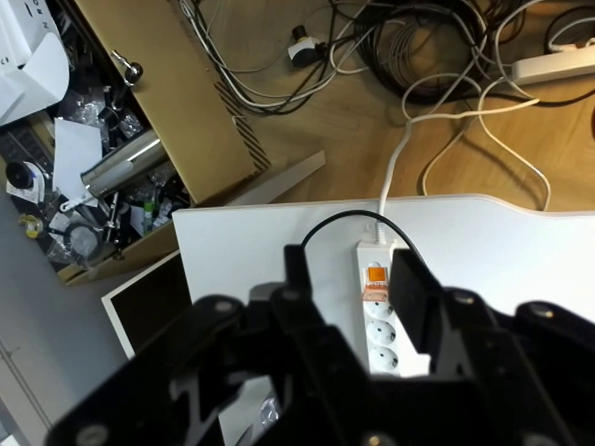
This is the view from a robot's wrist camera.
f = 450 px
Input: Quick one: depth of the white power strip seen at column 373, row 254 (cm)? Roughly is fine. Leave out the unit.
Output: 62
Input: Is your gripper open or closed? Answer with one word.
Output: Open
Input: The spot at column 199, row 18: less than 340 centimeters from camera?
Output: Yes.
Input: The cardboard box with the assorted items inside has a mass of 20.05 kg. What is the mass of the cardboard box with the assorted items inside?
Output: The cardboard box has a mass of 20.05 kg.
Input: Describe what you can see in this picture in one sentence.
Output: Dark gripper parts reach over a white surface with a socket strip on it, next to a cardboard box full of assorted small items and a wooden floor with tangled cables.
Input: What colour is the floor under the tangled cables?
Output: Light brown
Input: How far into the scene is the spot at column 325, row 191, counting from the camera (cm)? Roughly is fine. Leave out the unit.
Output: 140
